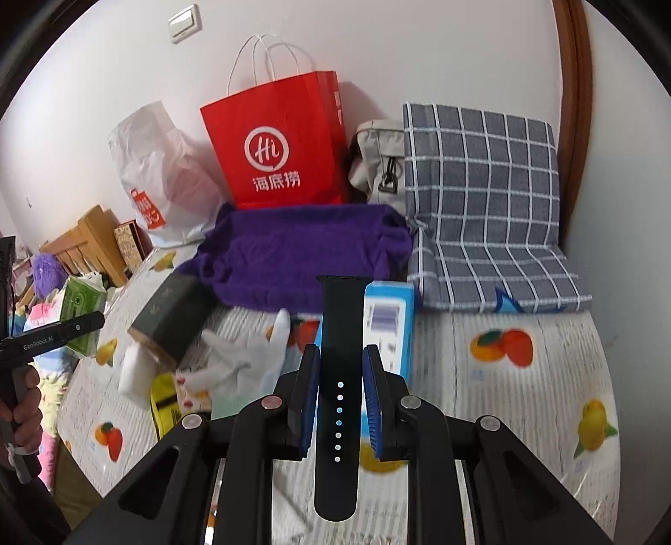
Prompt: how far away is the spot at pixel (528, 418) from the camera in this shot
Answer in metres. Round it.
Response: about 0.18 metres

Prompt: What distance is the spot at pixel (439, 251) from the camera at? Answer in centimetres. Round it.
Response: about 35 centimetres

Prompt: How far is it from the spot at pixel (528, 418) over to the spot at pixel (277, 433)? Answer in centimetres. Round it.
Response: about 26 centimetres

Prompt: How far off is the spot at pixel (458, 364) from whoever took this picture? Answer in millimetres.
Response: about 245 millimetres

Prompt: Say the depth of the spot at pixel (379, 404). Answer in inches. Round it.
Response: about 3 inches

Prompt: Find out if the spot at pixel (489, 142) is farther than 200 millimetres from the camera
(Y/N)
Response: Y

